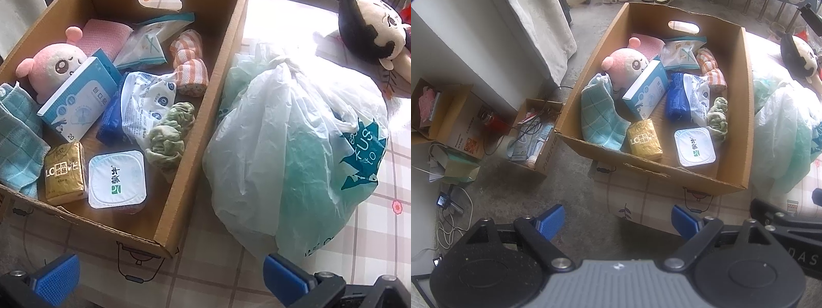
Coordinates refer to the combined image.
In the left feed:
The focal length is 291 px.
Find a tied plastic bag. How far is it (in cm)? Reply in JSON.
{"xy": [294, 139], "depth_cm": 23.2}
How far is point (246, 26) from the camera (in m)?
0.458
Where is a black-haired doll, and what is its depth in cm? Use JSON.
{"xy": [378, 38], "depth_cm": 33.1}
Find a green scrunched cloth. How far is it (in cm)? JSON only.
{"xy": [170, 132], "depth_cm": 31.9}
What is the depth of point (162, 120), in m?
0.336
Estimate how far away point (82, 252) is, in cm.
35.7
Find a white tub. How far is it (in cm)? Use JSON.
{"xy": [116, 179], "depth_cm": 31.4}
